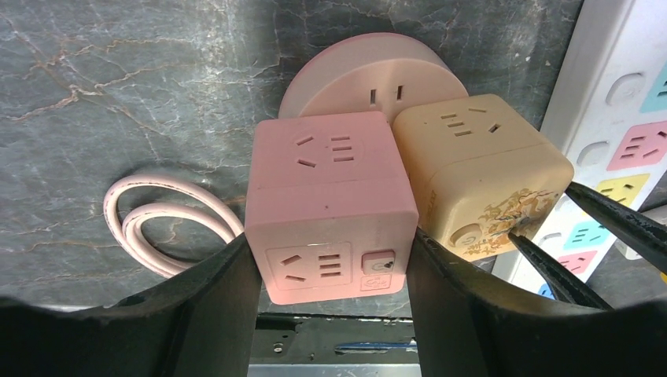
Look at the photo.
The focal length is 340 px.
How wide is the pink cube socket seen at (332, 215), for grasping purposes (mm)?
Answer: 56 mm
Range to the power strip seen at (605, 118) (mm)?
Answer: 182 mm
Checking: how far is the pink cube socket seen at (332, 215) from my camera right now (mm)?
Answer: 111 mm
